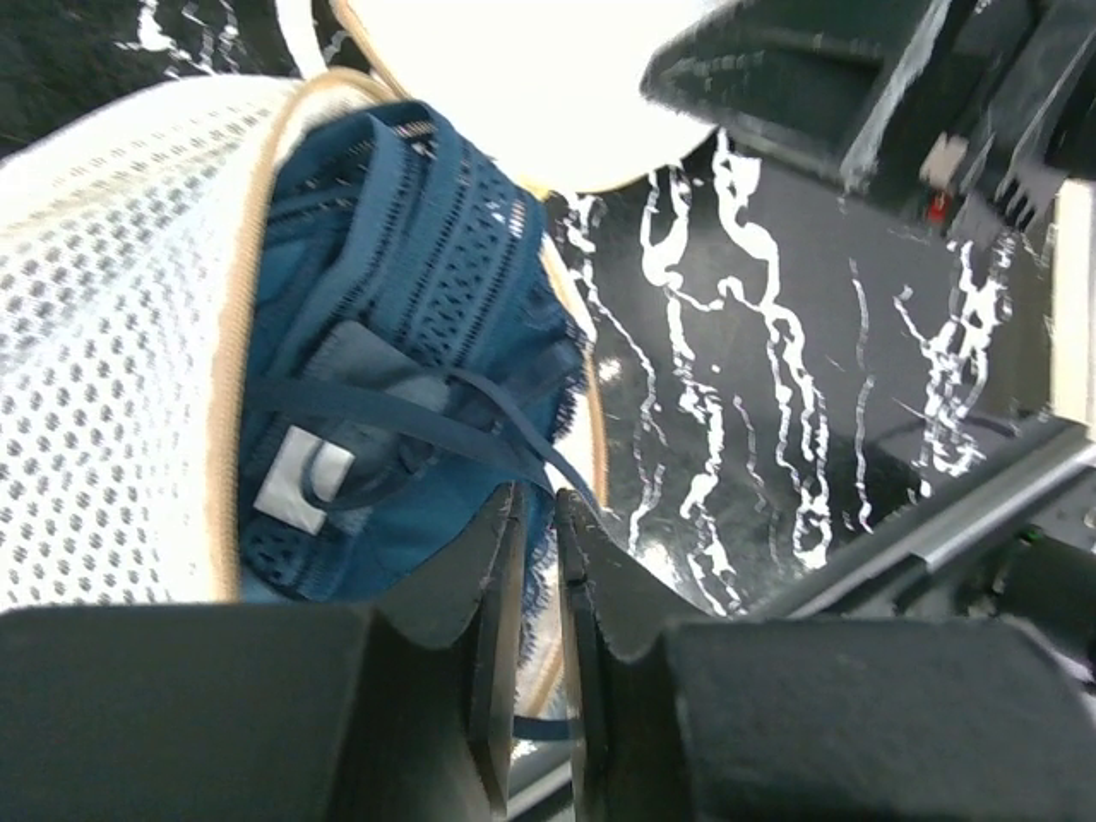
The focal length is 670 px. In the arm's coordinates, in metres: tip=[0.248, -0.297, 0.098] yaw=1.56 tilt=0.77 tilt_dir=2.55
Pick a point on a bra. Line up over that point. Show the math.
Bra: at (411, 309)
Spot straight below the gripper: (504, 476)
Offset right in the image ~ -0.020 m
Offset up in the image ~ 0.042 m
Image right, in the arm's axes = (cos(yaw), sin(yaw)) = (cos(1.56), sin(1.56)) = (0.011, 1.000)
Image up, in the arm's axes = (-sin(yaw), cos(yaw)) = (-1.000, 0.011)
Move = offset right * image right + offset up * image up = -0.020 * (0.011, 1.000) + 0.042 * (-1.000, 0.011) = (-0.042, -0.020) m
New position = tip + move = (0.248, -0.297) + (-0.042, -0.020) = (0.206, -0.317) m
Distance to move = sqrt((-0.042)**2 + (-0.020)**2) = 0.047 m
Lined up to begin with (within 0.02 m)? 0.047 >= 0.02, so no
